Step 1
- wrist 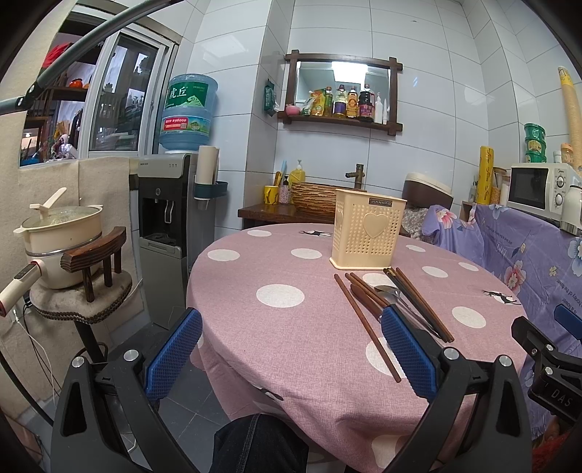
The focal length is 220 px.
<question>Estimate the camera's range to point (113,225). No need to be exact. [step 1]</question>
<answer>79 centimeters</answer>
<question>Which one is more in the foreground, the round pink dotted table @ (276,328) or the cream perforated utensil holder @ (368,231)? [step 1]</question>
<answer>the round pink dotted table</answer>
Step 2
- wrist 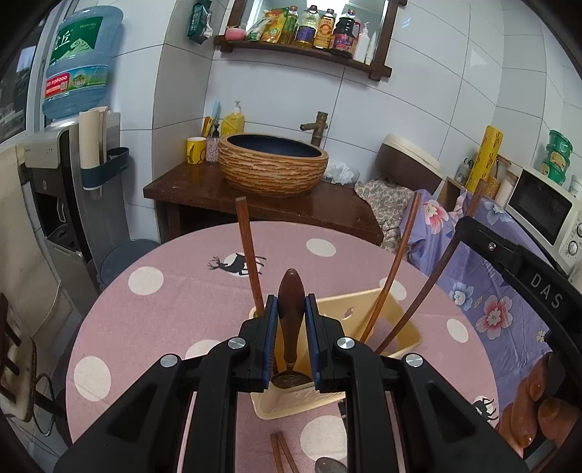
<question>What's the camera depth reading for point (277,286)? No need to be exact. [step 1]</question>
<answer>35 centimeters</answer>
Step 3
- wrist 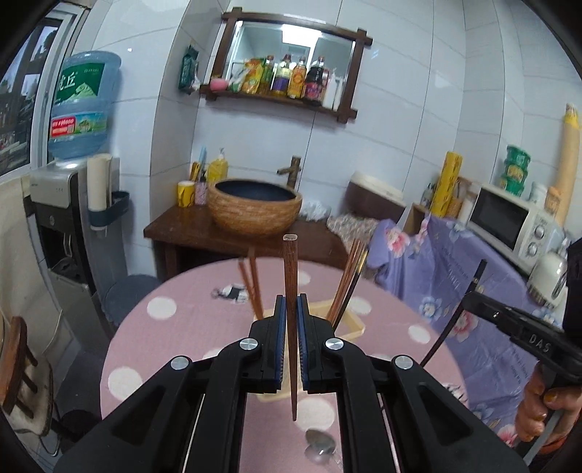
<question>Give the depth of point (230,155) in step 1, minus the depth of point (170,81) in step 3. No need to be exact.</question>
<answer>46 centimeters</answer>
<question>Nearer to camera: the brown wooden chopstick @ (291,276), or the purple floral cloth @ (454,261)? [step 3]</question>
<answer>the brown wooden chopstick</answer>
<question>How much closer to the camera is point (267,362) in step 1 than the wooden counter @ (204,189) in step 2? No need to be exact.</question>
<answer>45 centimeters</answer>
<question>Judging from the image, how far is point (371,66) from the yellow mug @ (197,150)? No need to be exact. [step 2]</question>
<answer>81 centimeters</answer>
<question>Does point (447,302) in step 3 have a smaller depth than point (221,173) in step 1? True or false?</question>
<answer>true</answer>
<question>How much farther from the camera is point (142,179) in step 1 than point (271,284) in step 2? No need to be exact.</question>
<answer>47 centimeters</answer>
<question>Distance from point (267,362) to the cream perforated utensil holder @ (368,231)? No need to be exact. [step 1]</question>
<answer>31 centimeters</answer>
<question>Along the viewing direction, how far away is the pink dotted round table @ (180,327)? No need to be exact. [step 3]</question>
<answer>39 centimeters</answer>
